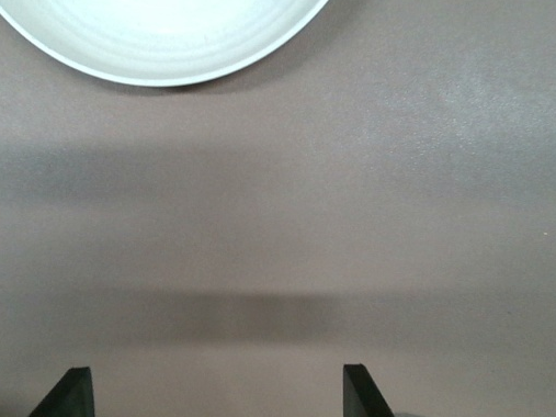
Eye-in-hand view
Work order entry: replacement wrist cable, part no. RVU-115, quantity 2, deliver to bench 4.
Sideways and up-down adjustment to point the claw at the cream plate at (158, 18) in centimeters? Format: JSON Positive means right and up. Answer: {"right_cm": -3.2, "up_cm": 15.1}
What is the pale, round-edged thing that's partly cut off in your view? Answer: It looks like a plate or shallow bowl.
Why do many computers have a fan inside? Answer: The fan moves air over hot parts so they don't overheat.
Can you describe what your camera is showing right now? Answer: I'm looking down at a plain grey-brown surface with soft bands of shadow and light across it. Part of a pale round dish shows at the top edge, and two dark gripper fingertips poke in at the bottom. The space between them is empty.
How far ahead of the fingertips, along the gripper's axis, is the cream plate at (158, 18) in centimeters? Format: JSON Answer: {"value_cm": 6.1}
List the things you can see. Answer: I can see a pale round dish, a grey-brown surface and two dark gripper fingertips.
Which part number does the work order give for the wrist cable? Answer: RVU-115
